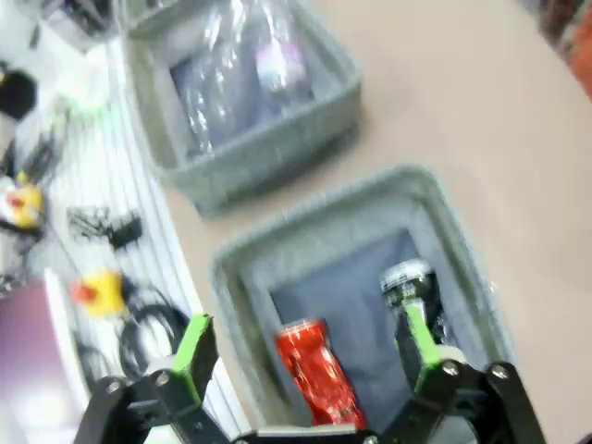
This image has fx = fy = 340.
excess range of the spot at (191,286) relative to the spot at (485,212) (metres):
0.21
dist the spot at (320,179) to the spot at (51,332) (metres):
0.61
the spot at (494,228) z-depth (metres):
0.32
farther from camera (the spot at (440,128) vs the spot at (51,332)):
spot at (51,332)
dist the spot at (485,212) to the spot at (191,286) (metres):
0.45
